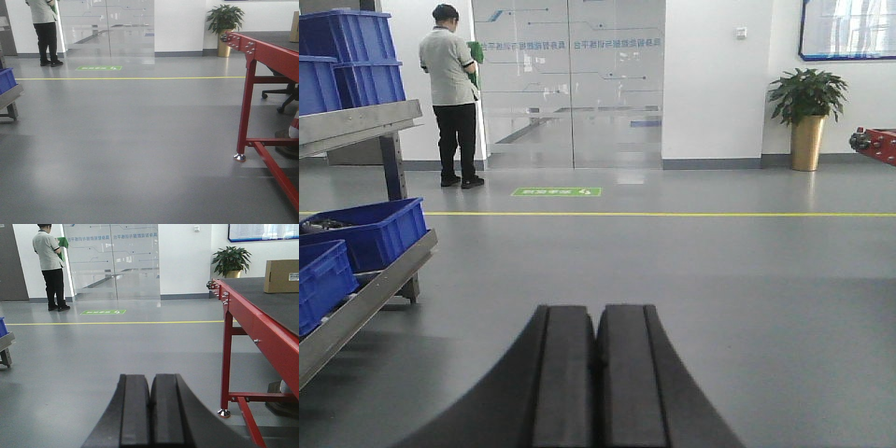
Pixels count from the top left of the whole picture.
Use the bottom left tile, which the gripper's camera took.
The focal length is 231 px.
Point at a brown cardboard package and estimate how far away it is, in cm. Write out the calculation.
Pixel: (282, 275)
Edge pixels: (281, 260), (281, 292)
Size in pixels = 292 − 260 = 32 px
Real size ≈ 15.3 cm
Distance from the camera = focal length × real size / size in pixels = 231 × 15.3 / 32 = 110.4 cm
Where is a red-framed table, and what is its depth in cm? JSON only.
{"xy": [243, 311], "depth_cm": 96.2}
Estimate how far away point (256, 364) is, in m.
1.971
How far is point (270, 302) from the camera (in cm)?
96.9
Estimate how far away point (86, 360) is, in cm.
220.3
